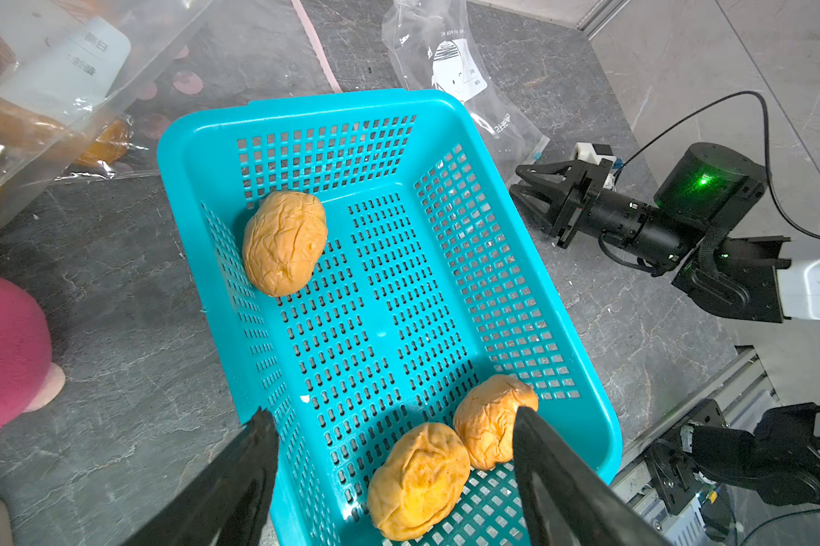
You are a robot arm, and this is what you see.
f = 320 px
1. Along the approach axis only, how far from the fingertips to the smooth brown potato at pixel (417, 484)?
7.4 centimetres
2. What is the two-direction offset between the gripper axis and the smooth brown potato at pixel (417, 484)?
right: 1.6 centimetres and down: 16.2 centimetres
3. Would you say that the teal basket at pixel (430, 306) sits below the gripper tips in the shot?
no
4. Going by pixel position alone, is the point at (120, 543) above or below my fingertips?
below
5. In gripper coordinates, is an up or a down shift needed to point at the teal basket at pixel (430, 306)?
down
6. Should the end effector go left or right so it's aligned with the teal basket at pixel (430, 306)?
right
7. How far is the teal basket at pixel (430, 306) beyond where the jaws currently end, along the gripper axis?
22.5 centimetres
